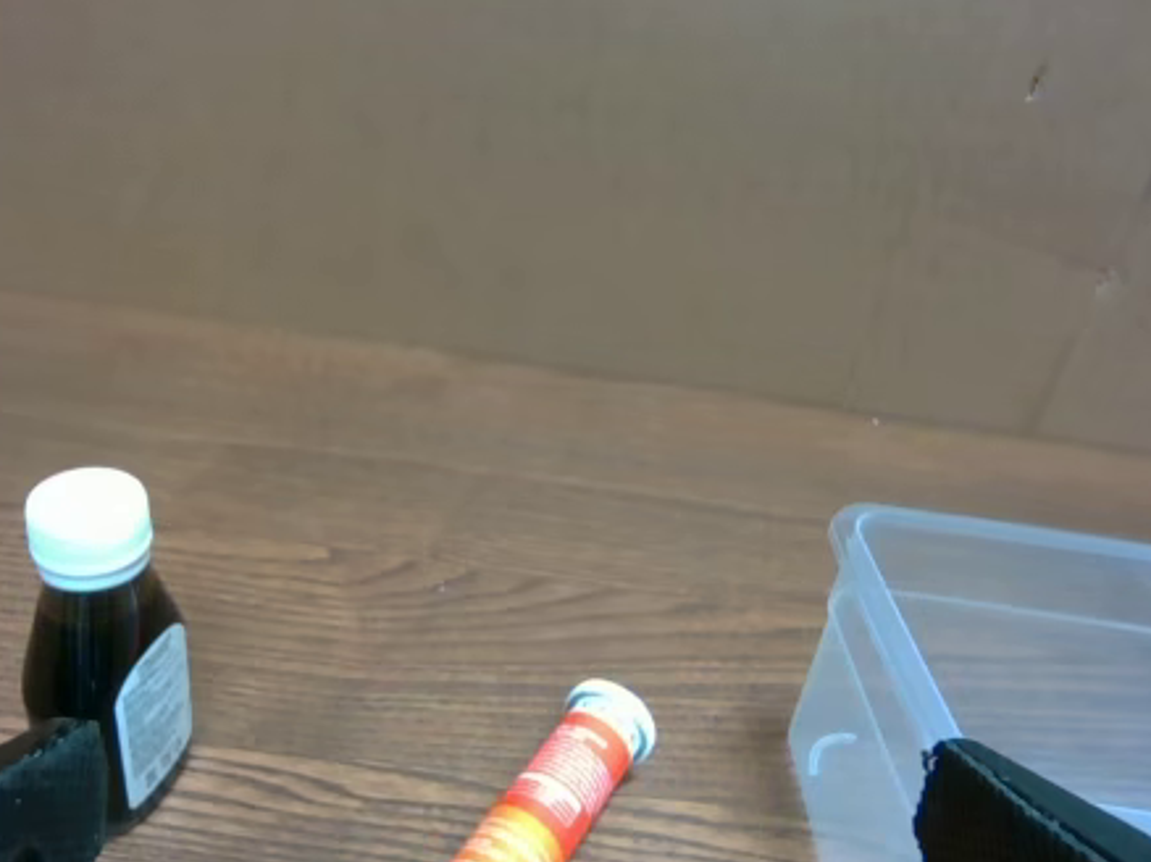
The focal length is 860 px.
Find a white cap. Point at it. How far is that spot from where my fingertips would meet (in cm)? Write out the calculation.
Where the fingertips would meet: at (502, 770), depth ≈ 9.5 cm
White cap: at (90, 505), depth ≈ 21.7 cm
Forward = object depth − fingertip depth = 21.7 − 9.5 = 12.2 cm
Right of the fingertips ≈ -10.6 cm
Down from the fingertips ≈ -2.4 cm
Distance = √(forward² + right² + down²) = √(12.2² + (-10.6)² + (-2.4)²) = 16.3 cm
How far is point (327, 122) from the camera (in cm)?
54.3
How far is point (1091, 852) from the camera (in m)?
0.068
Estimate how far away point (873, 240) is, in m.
0.562
